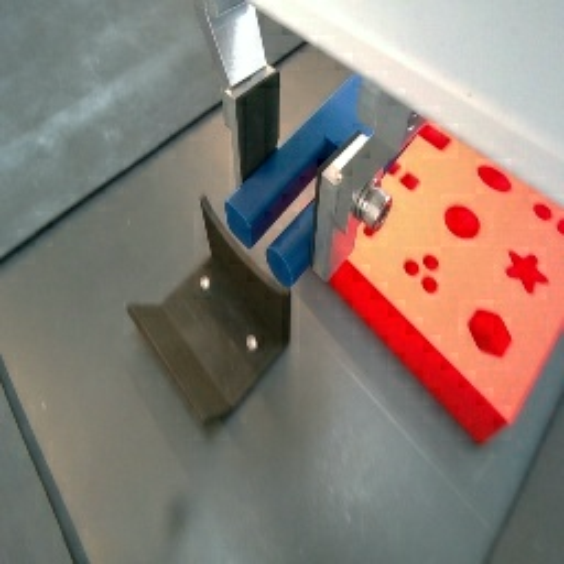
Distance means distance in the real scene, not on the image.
point-to-point distance the spot at x=31, y=369–the spot at x=439, y=402 ... 399 mm
the spot at x=364, y=305 camera distance ... 343 mm
measured depth of the spot at x=31, y=369 ... 343 mm
3D distance between the spot at x=25, y=98 and the spot at x=364, y=305 ... 431 mm
distance from camera to the spot at x=439, y=402 ... 319 mm
the spot at x=338, y=102 z distance from camera ... 162 mm
front-most of the spot at x=25, y=98, the spot at x=243, y=340 ... the spot at x=243, y=340
the spot at x=36, y=510 depth (from camera) ... 273 mm
